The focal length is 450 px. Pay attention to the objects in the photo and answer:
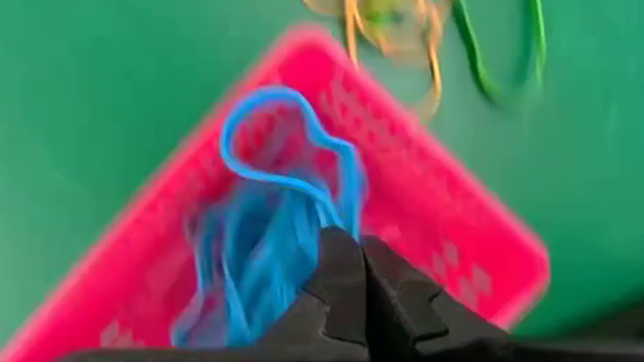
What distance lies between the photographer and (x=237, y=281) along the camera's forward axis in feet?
0.574

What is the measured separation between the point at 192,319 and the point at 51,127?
100mm

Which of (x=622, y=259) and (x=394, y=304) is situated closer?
(x=394, y=304)

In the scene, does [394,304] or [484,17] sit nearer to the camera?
[394,304]

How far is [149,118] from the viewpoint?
187mm

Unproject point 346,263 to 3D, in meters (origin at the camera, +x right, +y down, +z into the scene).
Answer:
(0.005, 0.016, 0.088)

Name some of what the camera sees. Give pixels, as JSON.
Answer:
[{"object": "blue rubber band", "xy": [281, 152]}]

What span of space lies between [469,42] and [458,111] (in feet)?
0.095

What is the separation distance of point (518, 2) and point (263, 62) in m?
0.109

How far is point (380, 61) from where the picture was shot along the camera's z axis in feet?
0.617

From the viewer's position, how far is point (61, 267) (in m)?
0.194

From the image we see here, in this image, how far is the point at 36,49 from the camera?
0.591 ft

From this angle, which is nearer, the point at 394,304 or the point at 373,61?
the point at 394,304

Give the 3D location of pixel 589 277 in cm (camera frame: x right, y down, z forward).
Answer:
(12.3, 4.4, 20.8)

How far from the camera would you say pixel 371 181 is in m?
0.187

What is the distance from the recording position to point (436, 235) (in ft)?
0.626

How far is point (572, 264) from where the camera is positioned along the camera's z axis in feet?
0.677

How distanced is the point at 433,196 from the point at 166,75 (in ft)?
0.387
